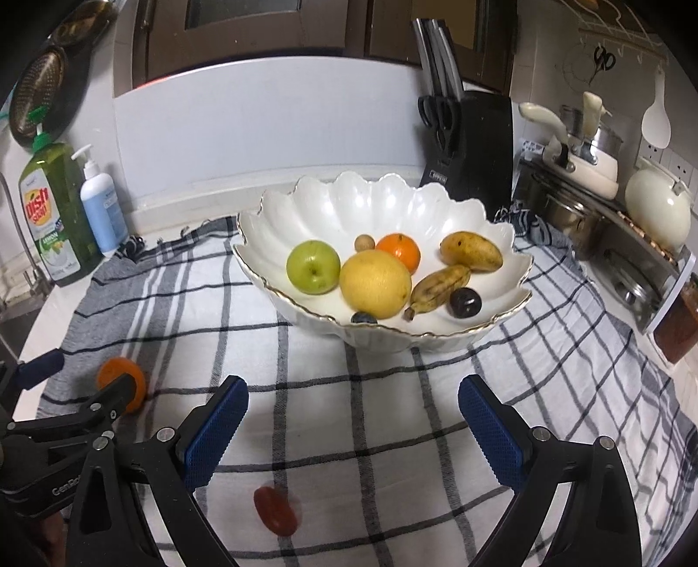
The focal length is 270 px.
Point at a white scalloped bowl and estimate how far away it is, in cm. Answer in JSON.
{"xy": [392, 205], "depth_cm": 34.5}
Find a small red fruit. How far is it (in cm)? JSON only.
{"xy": [275, 509], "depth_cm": 11.1}
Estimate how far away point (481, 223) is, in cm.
29.1
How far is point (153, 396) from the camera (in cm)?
16.2
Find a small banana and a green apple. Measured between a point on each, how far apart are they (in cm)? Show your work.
Small banana: pixel (438, 286), depth ≈ 22.9 cm
Green apple: pixel (313, 267), depth ≈ 22.4 cm
Offset across the image ≈ 11.0 cm
Depth offset = 22.9 - 22.4 = 0.5 cm
Straight-line distance = √(offset across the image² + depth offset²) = √(11.0² + 0.5²) = 11.0 cm
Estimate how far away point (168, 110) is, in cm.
24.8
